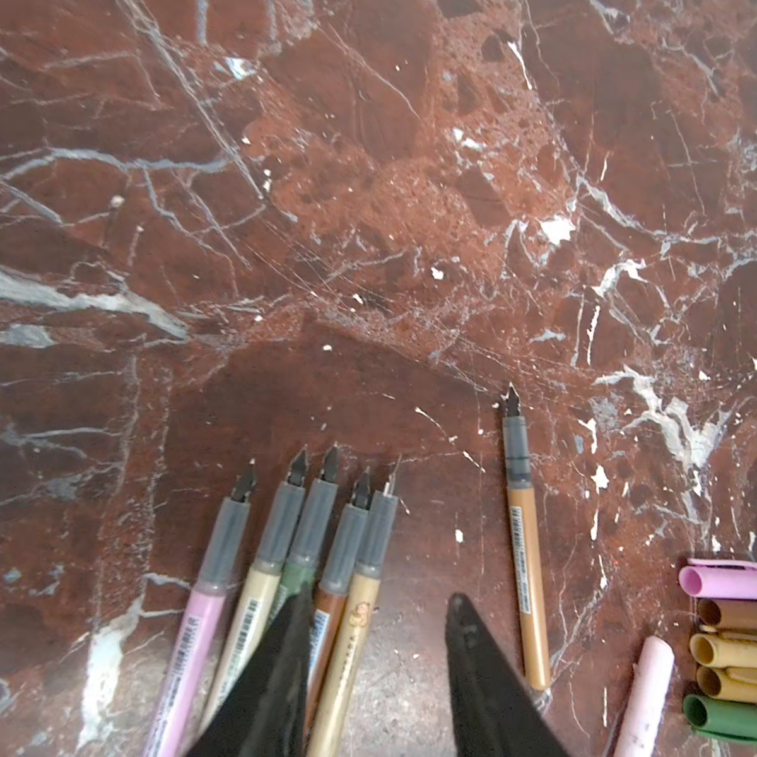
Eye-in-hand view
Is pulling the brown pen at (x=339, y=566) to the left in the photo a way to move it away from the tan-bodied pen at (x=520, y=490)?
Yes.
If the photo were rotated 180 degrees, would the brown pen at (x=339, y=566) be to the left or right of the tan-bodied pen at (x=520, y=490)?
Right.
